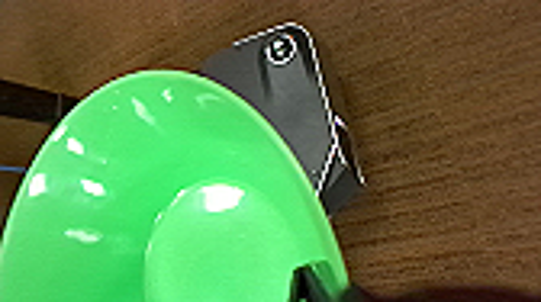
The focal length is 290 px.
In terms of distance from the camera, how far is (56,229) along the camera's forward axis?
0.19m

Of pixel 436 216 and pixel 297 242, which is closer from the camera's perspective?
pixel 297 242

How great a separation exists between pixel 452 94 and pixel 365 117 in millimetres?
206

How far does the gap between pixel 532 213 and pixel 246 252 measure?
707 millimetres

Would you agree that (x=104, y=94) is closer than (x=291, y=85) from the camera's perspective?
Yes

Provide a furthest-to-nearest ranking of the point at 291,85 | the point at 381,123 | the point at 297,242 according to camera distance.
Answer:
the point at 381,123
the point at 291,85
the point at 297,242

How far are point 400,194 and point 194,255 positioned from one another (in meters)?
0.67

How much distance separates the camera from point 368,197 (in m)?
0.77

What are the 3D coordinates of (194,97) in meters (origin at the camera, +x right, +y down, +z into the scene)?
(-0.044, -0.032, 0.172)

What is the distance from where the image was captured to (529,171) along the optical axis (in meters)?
0.64

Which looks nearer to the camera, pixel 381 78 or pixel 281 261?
pixel 281 261

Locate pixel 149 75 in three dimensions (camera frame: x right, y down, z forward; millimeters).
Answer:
(-71, -45, 173)

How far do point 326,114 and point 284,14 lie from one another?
0.47m

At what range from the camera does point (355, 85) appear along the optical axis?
31.23 inches

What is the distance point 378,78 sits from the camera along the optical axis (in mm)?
771

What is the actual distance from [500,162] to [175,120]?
0.75 meters

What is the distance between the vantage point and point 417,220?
722 millimetres

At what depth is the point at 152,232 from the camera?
0.20 m

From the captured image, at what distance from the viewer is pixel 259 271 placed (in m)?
0.18

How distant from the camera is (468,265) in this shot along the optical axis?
678 millimetres

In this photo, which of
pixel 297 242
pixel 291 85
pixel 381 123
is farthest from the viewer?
pixel 381 123

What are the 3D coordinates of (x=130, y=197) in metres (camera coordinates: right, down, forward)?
(-0.097, 0.033, 0.202)

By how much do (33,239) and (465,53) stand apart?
854 mm
